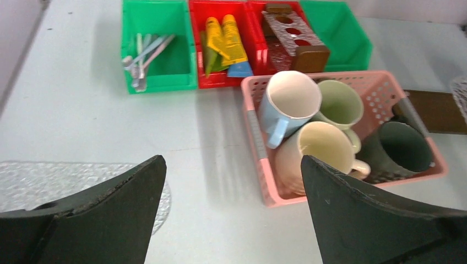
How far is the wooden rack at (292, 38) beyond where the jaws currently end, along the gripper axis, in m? 0.323 m
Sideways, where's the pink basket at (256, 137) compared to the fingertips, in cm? right 3.2 cm
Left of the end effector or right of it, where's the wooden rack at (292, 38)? right
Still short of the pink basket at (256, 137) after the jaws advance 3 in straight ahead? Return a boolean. true
